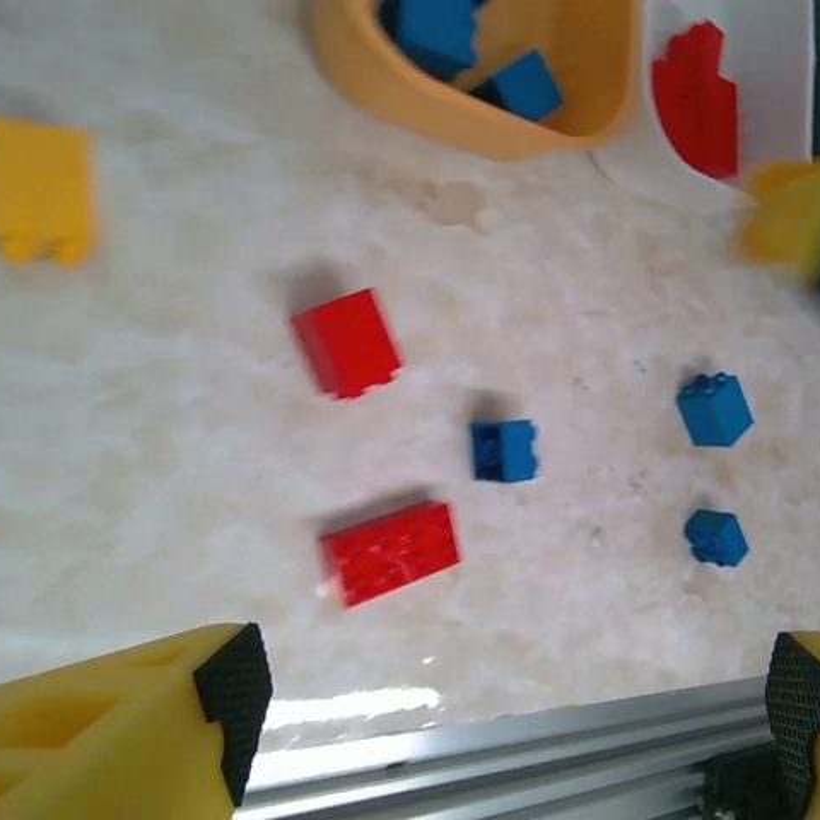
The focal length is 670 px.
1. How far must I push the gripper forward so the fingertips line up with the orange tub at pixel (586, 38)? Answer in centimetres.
Approximately 35.9 cm.
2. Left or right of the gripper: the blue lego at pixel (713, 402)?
Should be right.
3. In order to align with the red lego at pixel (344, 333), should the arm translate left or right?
Should be left.
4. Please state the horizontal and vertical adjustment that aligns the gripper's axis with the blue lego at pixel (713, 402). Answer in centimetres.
To line the gripper up with the blue lego at pixel (713, 402) in its own frame, it should move 12.8 cm to the right and 11.4 cm down.
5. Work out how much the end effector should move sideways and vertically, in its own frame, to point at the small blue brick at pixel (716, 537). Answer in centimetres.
You'd move 13.2 cm to the right and 19.7 cm down.
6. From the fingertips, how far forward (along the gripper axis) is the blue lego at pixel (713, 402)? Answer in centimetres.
33.2 cm along the approach axis.
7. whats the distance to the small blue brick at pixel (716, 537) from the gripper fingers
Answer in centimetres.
Something like 38.1 cm.
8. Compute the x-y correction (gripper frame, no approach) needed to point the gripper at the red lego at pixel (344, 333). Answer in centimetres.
In the tool frame, pointing the fingers straight at the red lego at pixel (344, 333) calls for a shift of 7.5 cm to the left and 2.4 cm down.
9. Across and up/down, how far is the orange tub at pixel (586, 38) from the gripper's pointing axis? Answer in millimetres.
In the gripper's own frame, pointing the fingers straight at the orange tub at pixel (586, 38) calls for a shift of 38 mm to the right and 98 mm up.
